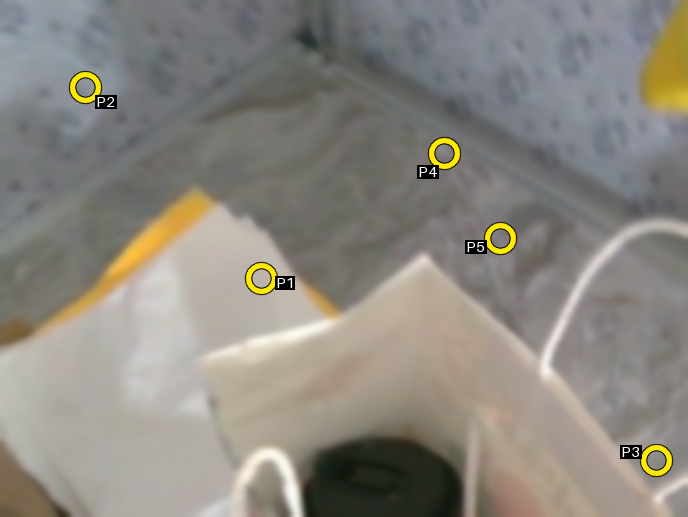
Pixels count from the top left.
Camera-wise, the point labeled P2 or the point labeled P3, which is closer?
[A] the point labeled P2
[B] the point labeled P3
[B] the point labeled P3

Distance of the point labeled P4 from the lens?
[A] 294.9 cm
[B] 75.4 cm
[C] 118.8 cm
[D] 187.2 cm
[B] 75.4 cm

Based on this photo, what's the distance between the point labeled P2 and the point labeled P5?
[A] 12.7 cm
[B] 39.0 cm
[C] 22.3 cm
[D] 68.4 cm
[B] 39.0 cm

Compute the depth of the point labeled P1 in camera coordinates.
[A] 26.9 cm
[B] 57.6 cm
[B] 57.6 cm

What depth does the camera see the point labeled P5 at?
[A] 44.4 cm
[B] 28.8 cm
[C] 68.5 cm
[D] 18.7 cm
[C] 68.5 cm

